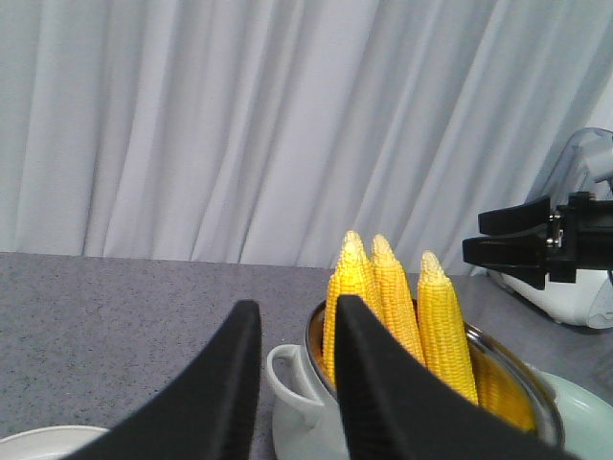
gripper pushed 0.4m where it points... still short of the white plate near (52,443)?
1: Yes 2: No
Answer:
2: No
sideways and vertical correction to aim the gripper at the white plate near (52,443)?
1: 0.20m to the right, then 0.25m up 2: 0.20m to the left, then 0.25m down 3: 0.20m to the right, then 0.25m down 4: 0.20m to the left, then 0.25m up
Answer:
2: 0.20m to the left, then 0.25m down
